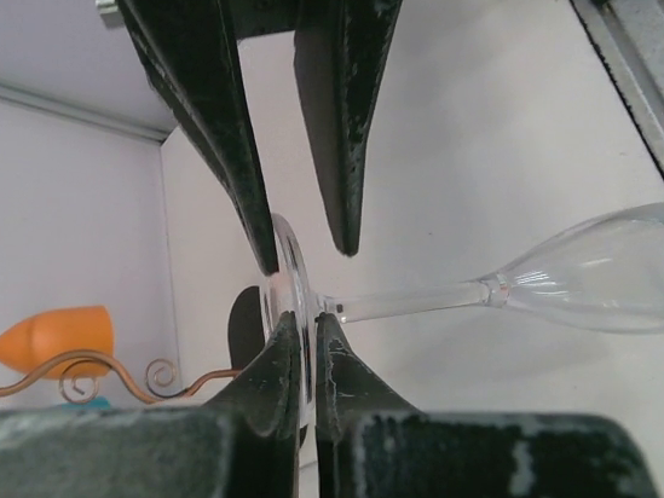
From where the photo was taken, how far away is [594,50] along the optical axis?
36.1 cm

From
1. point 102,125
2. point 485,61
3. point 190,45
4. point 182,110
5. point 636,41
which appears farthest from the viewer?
point 102,125

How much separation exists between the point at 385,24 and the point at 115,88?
34.52 inches

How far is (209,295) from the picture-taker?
72.8cm

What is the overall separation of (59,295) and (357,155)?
74.5cm

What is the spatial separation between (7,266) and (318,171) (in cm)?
72.9

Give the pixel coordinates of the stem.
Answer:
(410,301)

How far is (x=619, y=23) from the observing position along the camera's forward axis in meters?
0.35

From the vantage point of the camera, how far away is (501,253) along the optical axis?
0.39 meters

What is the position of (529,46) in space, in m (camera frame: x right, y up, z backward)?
(0.163, 0.167, -0.397)

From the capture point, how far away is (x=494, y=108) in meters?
0.41

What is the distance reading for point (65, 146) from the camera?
32.87 inches

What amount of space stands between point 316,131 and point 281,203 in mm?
482

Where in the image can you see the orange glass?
(48, 337)

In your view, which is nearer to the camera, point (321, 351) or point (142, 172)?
point (321, 351)

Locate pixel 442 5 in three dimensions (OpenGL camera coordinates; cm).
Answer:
(10.7, 23.8, -46.9)

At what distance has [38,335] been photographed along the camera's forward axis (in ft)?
1.53

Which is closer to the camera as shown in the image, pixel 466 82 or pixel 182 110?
pixel 182 110

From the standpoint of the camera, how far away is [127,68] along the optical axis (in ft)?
2.68
